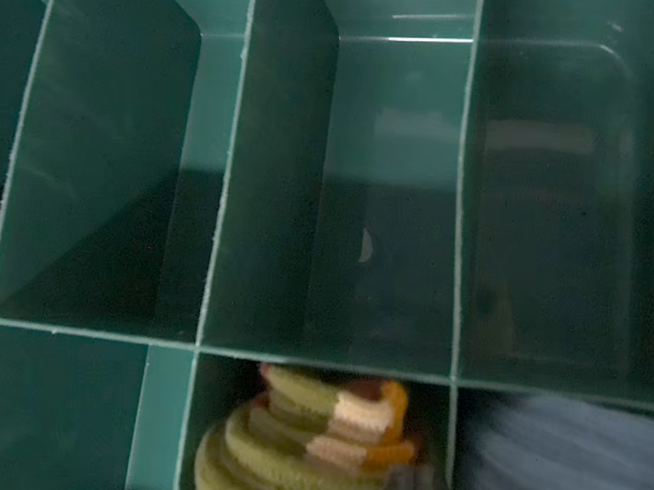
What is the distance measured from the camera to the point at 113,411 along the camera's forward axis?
0.189 m

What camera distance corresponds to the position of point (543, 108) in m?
0.162

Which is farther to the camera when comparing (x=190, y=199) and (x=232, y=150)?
(x=190, y=199)

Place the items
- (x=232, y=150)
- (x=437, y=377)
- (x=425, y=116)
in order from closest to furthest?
(x=437, y=377), (x=232, y=150), (x=425, y=116)

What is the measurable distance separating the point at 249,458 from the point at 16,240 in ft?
0.285

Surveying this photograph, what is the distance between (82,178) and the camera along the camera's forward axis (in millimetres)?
164

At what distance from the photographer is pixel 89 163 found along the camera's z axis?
16.6 centimetres

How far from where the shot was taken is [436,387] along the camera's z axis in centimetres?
10.9

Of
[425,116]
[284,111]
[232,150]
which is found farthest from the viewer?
[425,116]

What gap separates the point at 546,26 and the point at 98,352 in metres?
0.182

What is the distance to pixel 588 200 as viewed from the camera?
15.4 cm

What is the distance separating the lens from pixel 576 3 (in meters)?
0.143

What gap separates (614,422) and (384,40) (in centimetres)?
14.7

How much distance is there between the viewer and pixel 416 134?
0.177 metres

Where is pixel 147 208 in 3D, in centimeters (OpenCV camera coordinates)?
(-6.2, -1.3, 19.3)

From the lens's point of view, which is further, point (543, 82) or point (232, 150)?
point (543, 82)

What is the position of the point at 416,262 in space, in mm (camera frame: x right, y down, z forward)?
(33, 5, 173)

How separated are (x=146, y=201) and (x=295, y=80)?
7.3 centimetres

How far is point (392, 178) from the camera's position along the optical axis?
7.02 inches

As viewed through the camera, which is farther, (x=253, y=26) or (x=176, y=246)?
(x=176, y=246)

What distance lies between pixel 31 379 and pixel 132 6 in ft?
0.366

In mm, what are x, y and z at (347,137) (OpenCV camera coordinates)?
(9, -38, 185)

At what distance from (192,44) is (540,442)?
0.184 meters
